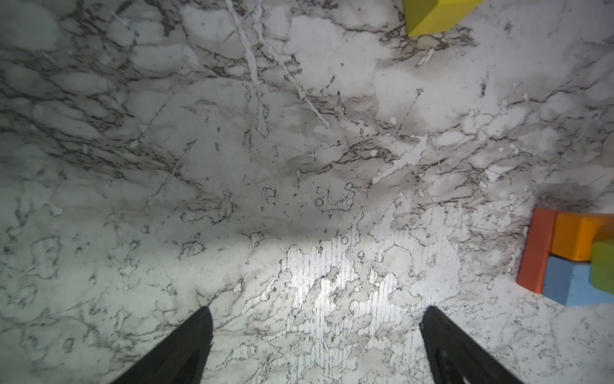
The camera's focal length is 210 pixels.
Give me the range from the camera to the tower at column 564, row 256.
149 mm
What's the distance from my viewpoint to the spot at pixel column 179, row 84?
121 mm
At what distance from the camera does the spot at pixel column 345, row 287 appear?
152 mm
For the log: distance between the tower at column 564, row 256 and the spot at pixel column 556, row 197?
49 mm
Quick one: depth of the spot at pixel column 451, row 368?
77 mm
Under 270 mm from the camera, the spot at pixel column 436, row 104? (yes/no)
Yes
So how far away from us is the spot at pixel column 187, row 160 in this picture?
127 mm
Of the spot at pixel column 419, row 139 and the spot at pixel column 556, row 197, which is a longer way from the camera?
The spot at pixel column 556, row 197
